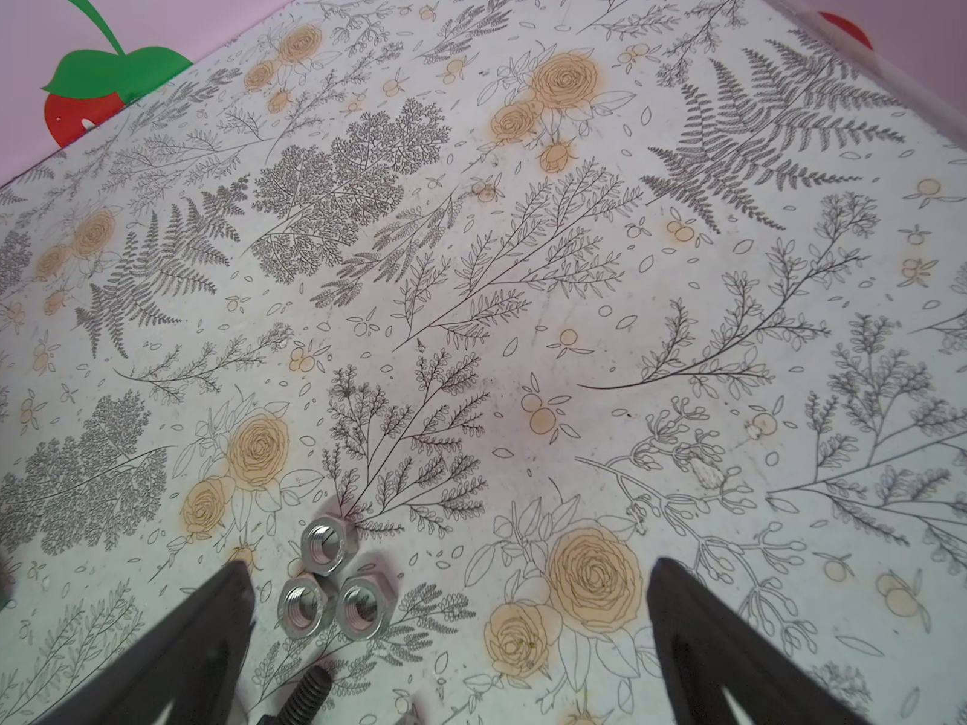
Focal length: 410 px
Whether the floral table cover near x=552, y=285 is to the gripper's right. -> Yes.
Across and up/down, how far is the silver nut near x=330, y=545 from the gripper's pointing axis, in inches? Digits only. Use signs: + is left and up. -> [+2.4, -3.2]
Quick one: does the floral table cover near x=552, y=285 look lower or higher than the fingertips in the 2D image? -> Higher.
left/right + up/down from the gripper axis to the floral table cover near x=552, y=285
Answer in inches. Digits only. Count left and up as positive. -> [-2.1, +0.8]
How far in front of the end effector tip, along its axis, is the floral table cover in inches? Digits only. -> 6.0
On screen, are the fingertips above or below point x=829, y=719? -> Above.
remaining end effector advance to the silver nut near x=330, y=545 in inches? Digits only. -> 3.1
